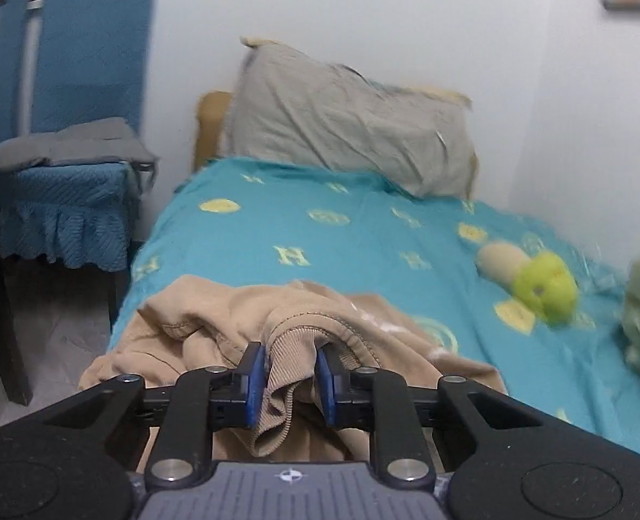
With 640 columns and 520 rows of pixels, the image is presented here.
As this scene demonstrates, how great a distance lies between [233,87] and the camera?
3.458ft

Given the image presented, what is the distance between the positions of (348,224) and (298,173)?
253 mm

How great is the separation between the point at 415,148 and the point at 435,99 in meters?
0.193

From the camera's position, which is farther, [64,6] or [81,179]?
[64,6]

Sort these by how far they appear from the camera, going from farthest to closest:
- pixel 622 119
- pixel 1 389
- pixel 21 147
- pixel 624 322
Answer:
pixel 622 119, pixel 21 147, pixel 1 389, pixel 624 322

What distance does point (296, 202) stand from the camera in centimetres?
76.0

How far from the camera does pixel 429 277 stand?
0.565 m

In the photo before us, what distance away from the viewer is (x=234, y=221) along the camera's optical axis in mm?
639

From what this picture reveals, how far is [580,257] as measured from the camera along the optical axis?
80.7cm

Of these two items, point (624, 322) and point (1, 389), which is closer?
point (624, 322)

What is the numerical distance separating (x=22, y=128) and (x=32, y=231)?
51.8cm

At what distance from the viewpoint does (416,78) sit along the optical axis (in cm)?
109.6

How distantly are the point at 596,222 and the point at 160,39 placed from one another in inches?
55.28

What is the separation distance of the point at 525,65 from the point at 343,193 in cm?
86.7

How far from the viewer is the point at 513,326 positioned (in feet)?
1.585

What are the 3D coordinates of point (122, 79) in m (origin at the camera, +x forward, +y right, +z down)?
(0.973, -0.566, -0.526)

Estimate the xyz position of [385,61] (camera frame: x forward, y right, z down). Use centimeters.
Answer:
(106.7, 20.0, -58.3)

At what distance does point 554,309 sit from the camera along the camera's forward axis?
50.0cm

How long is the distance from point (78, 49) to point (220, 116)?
0.508 meters

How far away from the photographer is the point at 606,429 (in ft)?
1.005

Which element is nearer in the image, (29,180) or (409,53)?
(29,180)

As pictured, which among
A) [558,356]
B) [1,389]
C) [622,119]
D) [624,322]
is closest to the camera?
[558,356]

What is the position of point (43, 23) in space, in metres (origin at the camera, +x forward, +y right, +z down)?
(0.825, -0.815, -0.714)
